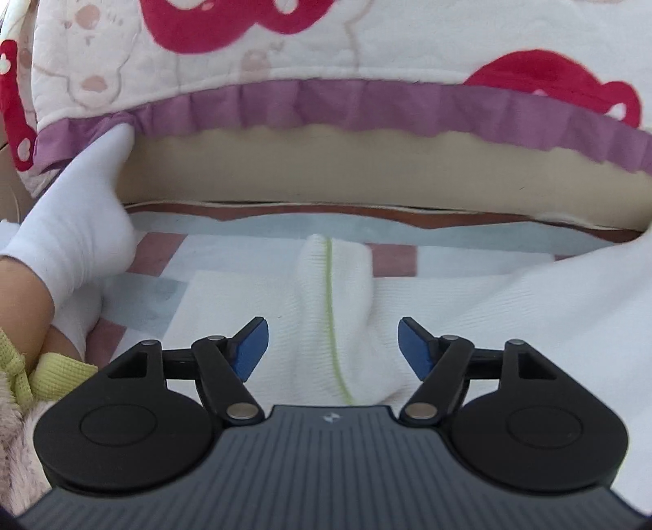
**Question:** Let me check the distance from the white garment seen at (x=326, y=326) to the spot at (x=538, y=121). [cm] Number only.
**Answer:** 23.6

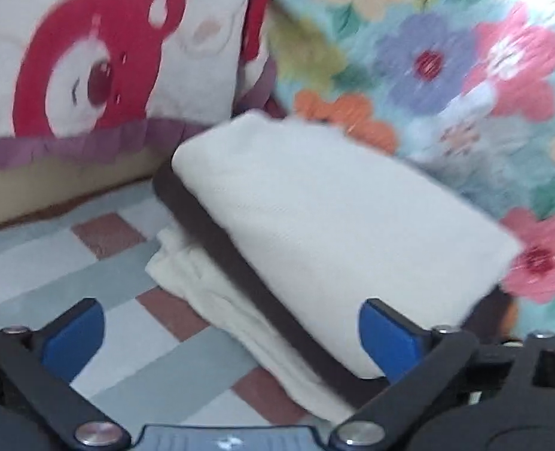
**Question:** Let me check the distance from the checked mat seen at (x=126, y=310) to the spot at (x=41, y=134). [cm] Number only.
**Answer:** 20.3

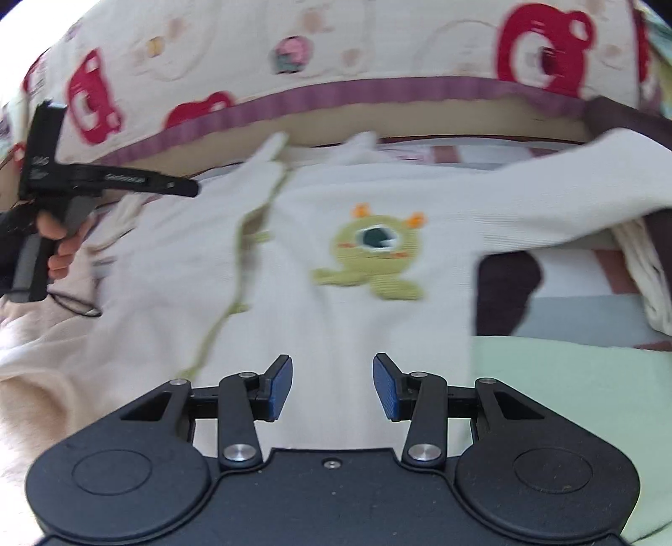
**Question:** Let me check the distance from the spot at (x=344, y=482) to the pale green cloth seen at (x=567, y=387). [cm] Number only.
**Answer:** 24.3

